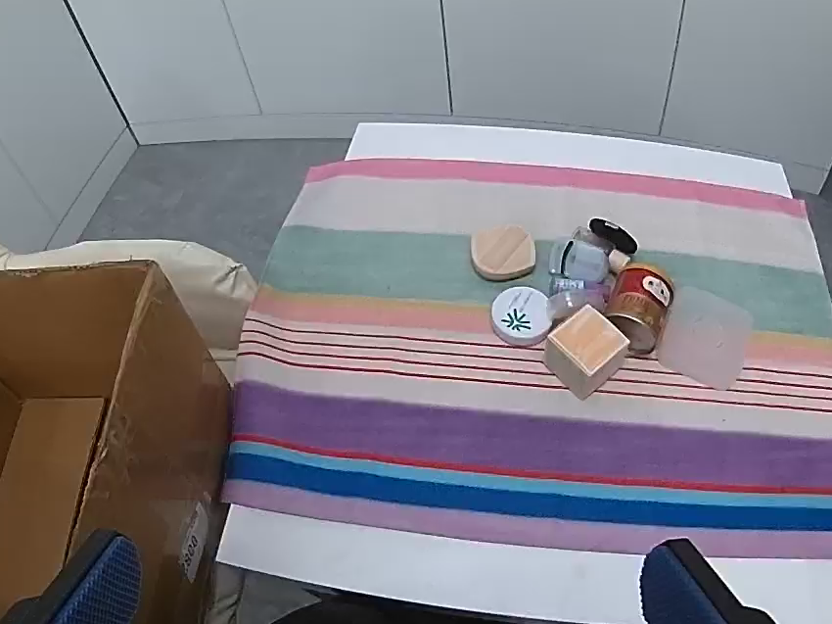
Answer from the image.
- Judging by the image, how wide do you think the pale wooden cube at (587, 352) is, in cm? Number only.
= 6.4
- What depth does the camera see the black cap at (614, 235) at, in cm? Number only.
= 54.1
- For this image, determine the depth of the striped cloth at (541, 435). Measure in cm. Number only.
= 48.9
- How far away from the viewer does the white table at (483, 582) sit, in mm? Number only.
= 437
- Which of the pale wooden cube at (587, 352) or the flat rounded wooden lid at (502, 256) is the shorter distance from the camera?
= pale wooden cube
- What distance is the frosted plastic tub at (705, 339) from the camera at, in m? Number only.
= 0.510
